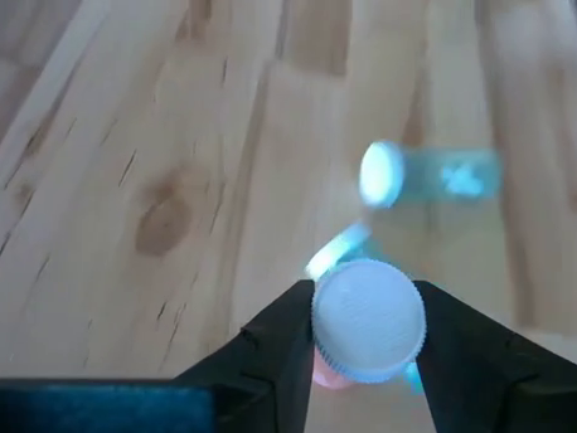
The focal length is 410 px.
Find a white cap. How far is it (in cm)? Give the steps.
Pixel: (368, 301)
Edge pixels: (369, 259), (369, 383)
Span in pixels = 383 - 259 = 124 px
Real span ≈ 2.7 cm
Depth = focal length × real span / span in pixels = 410 × 2.7 / 124 = 8.9 cm
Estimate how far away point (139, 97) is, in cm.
18.0
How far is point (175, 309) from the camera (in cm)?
14.5
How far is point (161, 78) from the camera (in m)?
0.19
